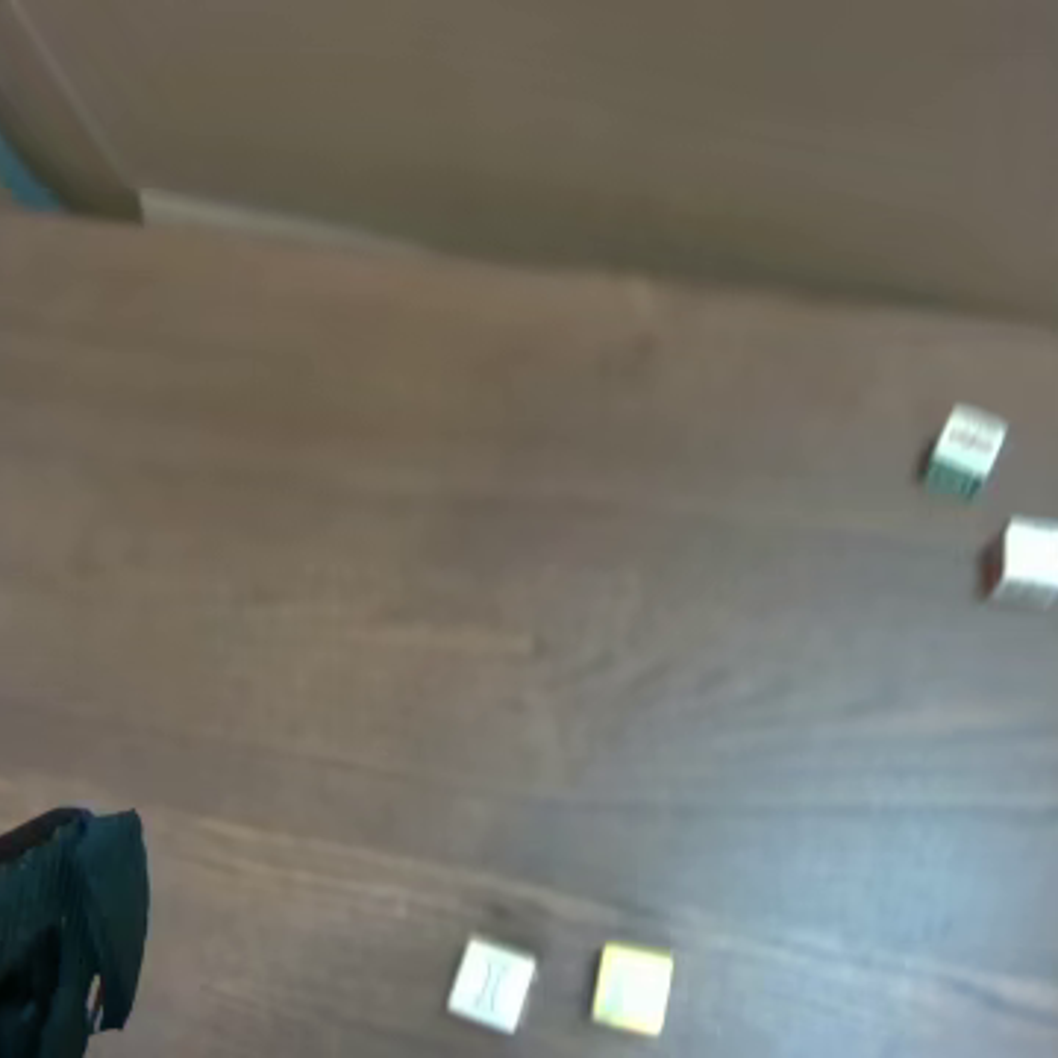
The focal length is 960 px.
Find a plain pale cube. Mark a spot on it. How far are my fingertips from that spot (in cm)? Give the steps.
Where the fingertips would meet: pixel (569, 869), depth ≈ 9.5 cm
Plain pale cube: pixel (495, 980), depth ≈ 40.3 cm
Ahead = object depth − fingertip depth = 40.3 − 9.5 = 30.8 cm
Right of the fingertips ≈ -3.5 cm
Down from the fingertips ≈ 15.6 cm
Total distance = √(ahead² + right² + down²) = √(30.8² + (-3.5)² + 15.6²) = 34.7 cm
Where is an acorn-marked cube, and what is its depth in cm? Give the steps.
Position in the image: (1030, 553)
Opposite edges: (1028, 518), (1028, 606)
Size in pixels = 606 − 518 = 88 px
True size ≈ 4.5 cm
Distance = focal length × true size ÷ size in pixels = 960 × 4.5 ÷ 88 = 49.1 cm
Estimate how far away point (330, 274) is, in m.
0.63
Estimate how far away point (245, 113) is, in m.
0.61
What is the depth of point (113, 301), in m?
0.64
